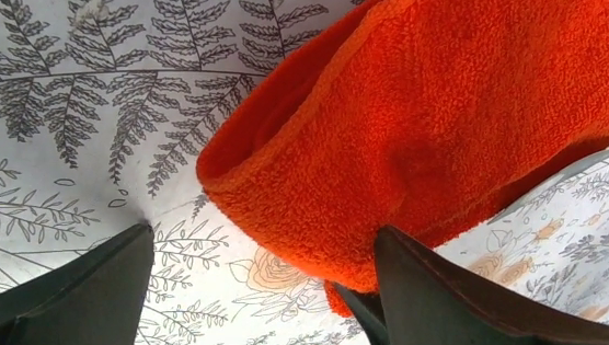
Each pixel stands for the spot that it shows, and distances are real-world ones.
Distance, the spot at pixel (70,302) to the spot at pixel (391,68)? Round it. 10 cm
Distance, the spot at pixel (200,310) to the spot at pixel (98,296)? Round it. 9 cm
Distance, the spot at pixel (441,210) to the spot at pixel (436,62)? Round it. 6 cm
